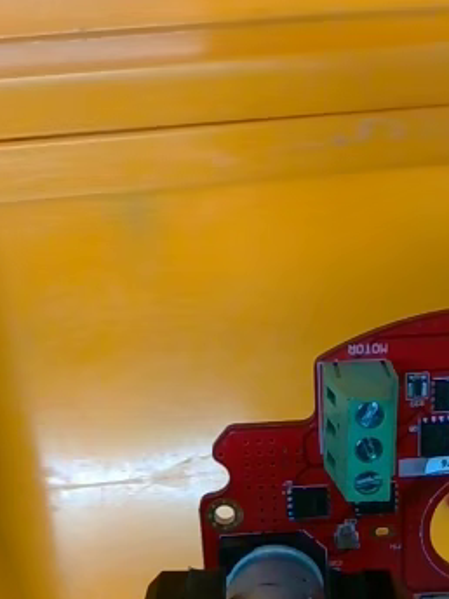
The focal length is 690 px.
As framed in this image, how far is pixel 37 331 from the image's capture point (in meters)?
0.261

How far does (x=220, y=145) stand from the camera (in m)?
0.167

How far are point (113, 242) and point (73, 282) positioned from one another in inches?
0.85

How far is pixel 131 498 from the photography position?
29.3cm

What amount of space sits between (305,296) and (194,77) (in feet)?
0.370

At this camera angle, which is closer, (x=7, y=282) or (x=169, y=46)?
(x=169, y=46)

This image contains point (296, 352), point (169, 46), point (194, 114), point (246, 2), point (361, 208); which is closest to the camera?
point (194, 114)

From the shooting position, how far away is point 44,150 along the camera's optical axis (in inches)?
6.62

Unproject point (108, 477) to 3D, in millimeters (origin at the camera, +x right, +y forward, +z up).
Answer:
(-47, 289, -73)

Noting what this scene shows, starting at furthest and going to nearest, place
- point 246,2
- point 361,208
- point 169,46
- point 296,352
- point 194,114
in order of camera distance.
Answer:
point 296,352, point 361,208, point 246,2, point 169,46, point 194,114

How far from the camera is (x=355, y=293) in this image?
0.831 feet

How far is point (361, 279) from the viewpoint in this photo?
0.251 m

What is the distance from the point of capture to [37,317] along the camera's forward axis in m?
0.258

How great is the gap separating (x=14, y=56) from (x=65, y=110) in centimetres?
3.9

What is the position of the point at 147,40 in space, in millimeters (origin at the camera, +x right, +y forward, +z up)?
(-23, 204, 78)

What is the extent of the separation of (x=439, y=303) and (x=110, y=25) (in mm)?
153

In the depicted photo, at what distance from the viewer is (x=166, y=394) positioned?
272mm

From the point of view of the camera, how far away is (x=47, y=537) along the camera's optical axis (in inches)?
11.90

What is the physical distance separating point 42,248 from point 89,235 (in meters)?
0.017

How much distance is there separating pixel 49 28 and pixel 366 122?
11.2 cm

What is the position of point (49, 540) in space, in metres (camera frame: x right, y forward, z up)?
(-0.074, 0.303, -0.103)

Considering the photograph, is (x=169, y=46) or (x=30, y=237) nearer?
(x=169, y=46)

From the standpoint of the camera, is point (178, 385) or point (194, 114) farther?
point (178, 385)
